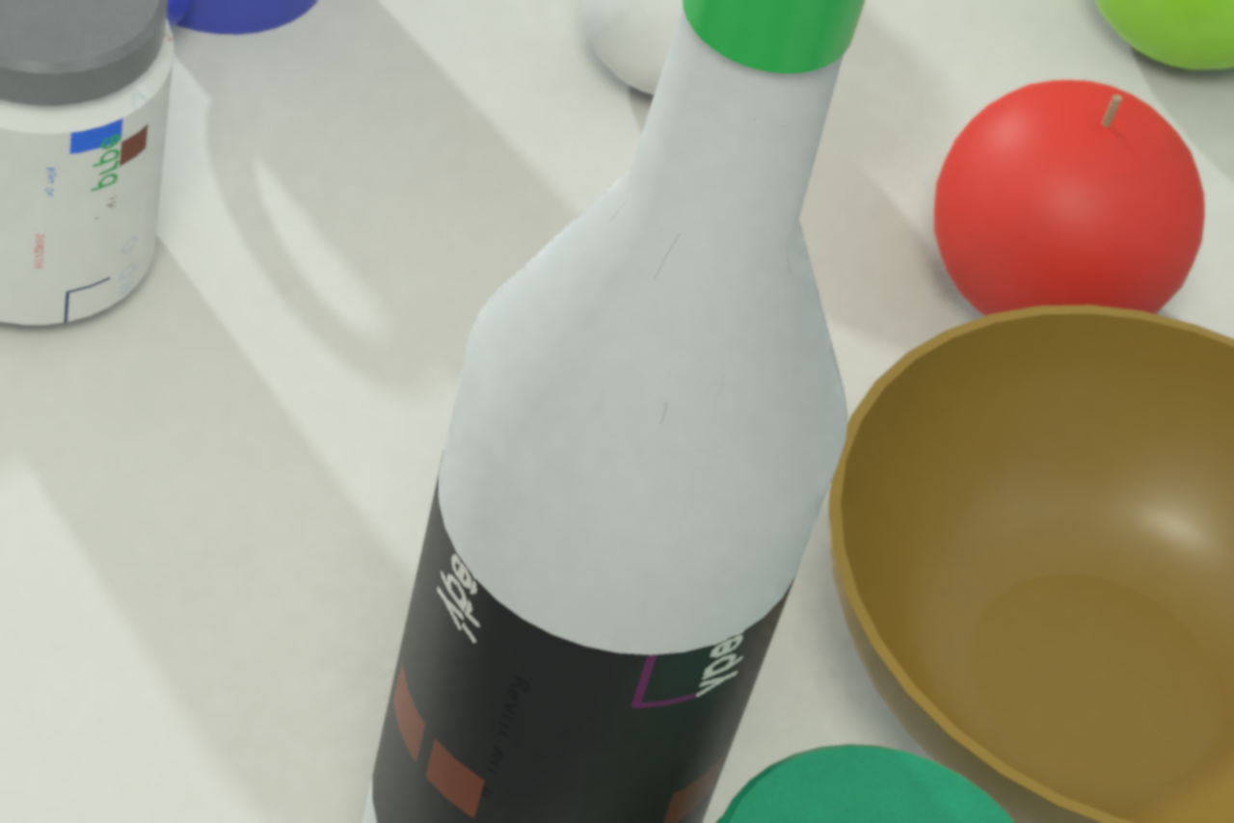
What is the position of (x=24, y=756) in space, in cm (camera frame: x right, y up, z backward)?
(-14.3, -8.3, -71.2)

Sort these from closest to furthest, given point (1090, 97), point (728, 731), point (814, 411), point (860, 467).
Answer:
point (814, 411)
point (728, 731)
point (860, 467)
point (1090, 97)

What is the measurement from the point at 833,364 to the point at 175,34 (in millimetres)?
376

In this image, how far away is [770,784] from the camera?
1.997 ft

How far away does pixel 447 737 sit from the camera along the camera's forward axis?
2.031ft

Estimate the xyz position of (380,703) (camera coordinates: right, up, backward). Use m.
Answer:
(-0.059, -0.073, -0.740)

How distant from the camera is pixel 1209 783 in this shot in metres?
0.766

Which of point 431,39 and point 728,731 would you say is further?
point 431,39

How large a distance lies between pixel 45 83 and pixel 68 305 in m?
0.080

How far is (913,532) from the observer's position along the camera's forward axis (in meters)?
0.787

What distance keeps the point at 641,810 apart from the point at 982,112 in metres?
0.296

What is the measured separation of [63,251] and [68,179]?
2.7 cm

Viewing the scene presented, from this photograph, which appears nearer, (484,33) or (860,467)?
(860,467)

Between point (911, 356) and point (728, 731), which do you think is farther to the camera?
point (911, 356)

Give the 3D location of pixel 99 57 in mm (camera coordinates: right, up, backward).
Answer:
(-128, 88, -731)

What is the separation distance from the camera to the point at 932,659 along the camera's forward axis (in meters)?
0.774

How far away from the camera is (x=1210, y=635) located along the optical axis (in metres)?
0.799

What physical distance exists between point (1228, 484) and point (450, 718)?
285 millimetres

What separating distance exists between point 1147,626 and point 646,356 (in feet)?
1.001

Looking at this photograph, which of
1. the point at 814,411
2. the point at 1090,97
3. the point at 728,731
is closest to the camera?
the point at 814,411

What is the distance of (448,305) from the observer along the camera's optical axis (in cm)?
83.2

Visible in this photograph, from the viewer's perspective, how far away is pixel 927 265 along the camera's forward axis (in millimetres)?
878

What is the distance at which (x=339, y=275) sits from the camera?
0.832 metres
